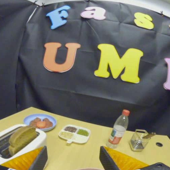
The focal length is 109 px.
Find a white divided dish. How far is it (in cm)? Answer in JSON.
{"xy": [74, 139], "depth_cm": 51.1}
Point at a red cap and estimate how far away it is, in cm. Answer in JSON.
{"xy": [126, 112], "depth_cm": 44.2}
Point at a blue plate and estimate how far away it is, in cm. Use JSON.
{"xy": [33, 117], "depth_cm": 66.3}
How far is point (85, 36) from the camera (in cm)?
76.2
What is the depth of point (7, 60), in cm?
74.6
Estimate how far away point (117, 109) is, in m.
0.807
